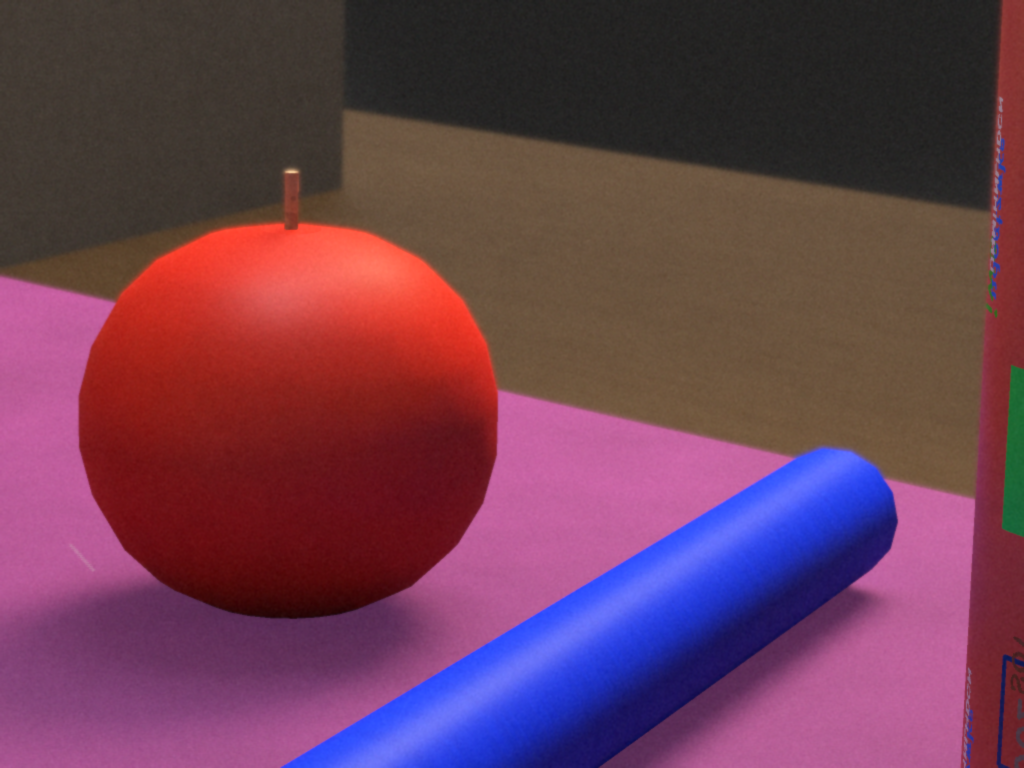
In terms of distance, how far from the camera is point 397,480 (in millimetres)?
564

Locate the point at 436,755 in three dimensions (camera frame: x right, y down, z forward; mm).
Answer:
(-10, 51, 454)

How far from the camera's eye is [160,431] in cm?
56.1

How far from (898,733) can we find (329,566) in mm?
101

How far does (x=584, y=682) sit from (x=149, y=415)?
0.351 feet

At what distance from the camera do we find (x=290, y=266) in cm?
56.9

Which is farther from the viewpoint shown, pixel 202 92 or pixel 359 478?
pixel 202 92

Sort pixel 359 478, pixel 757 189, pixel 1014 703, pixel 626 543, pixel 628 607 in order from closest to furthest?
pixel 1014 703 < pixel 628 607 < pixel 359 478 < pixel 626 543 < pixel 757 189

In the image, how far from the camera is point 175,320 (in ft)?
1.854

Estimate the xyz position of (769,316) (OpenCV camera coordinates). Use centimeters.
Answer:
(38.2, -10.0, 492.9)

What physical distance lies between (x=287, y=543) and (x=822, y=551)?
0.094 metres

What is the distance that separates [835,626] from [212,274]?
5.05 inches

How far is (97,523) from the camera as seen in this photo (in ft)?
2.140

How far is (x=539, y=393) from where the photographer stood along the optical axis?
439.8 cm

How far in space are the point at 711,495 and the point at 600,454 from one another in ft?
0.130

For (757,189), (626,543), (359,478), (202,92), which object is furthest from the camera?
(757,189)

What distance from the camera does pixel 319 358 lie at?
0.558m

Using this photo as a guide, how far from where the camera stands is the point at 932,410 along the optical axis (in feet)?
14.278

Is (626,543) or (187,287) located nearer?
(187,287)

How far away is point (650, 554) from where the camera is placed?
54.5 centimetres

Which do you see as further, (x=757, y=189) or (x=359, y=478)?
(x=757, y=189)

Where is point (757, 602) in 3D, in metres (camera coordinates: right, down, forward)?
(0.041, 0.036, 0.552)

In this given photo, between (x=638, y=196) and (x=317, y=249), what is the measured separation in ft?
17.686
